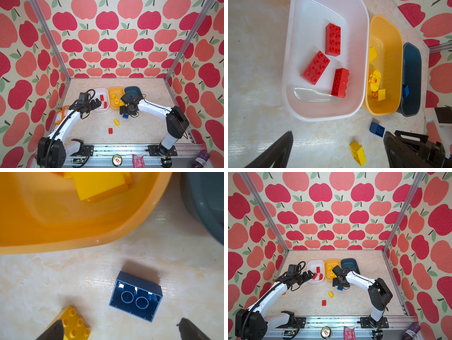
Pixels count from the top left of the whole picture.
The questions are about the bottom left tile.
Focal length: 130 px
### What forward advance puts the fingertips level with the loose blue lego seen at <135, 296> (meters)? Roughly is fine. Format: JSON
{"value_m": 0.04}

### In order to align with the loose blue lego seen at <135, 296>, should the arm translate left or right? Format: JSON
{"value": "right"}

